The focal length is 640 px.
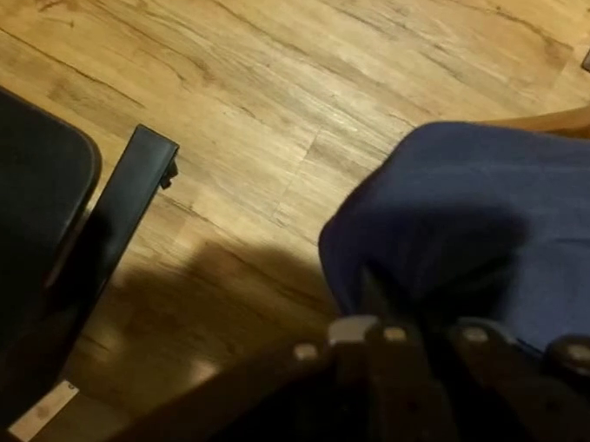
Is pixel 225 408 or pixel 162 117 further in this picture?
pixel 162 117

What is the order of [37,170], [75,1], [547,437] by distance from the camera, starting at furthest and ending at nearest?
1. [75,1]
2. [37,170]
3. [547,437]

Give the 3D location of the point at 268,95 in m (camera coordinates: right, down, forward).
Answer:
(-0.046, -0.212, 1.077)

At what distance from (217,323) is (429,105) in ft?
1.700

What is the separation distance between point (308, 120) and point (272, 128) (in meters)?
0.063

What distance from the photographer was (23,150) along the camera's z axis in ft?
1.002

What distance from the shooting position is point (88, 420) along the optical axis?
1.064m

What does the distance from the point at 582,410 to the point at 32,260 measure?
271 mm

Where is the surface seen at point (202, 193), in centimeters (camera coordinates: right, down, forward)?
(-15.7, -4.6, 107.0)

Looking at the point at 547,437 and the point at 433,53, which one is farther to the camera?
the point at 433,53

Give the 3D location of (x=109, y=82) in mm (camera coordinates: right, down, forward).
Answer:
(-308, -230, 1055)

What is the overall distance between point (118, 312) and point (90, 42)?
449mm

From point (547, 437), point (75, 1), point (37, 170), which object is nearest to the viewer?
point (547, 437)

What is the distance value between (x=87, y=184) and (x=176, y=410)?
22.8 centimetres

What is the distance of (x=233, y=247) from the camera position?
1075 millimetres

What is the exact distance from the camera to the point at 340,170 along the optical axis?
1089 millimetres

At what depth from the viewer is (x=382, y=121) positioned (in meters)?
1.093

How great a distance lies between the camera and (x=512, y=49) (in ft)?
3.635

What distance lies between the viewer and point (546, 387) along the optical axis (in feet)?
0.337

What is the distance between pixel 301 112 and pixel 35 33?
1.493ft

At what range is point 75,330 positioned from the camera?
3.304 ft

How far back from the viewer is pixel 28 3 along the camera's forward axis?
3.422ft

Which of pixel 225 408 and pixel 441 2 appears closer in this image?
pixel 225 408
